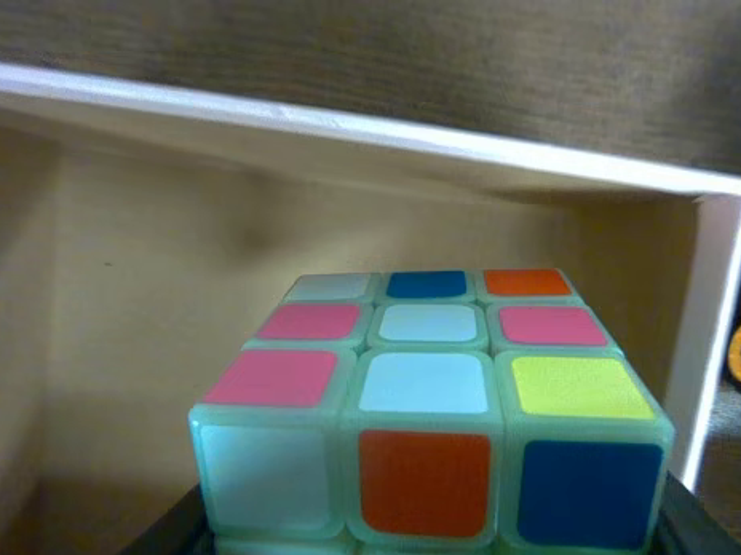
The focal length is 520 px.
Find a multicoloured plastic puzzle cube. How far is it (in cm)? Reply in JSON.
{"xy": [431, 405], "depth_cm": 6.6}
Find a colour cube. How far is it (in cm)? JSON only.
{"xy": [591, 431], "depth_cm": 6.2}
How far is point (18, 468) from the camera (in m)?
0.186
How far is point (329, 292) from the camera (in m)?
0.101
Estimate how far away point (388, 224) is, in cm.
19.0
